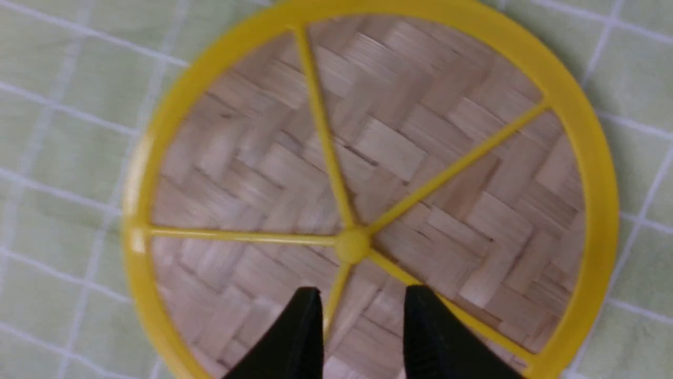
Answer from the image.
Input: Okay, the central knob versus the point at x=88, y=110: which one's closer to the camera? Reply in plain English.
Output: That would be the central knob.
